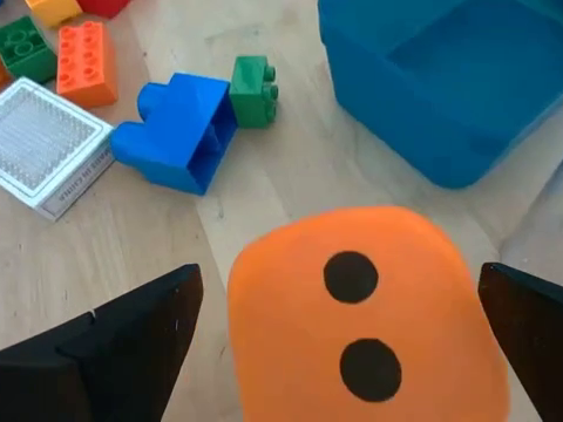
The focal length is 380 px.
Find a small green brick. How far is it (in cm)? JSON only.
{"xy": [26, 53], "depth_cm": 26.3}
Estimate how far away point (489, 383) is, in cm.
10.2
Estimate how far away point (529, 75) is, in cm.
25.5
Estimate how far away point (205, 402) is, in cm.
17.8
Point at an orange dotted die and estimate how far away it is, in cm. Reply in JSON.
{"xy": [365, 346], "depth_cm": 10.6}
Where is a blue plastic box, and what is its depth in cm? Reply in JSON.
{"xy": [456, 69], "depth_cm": 26.1}
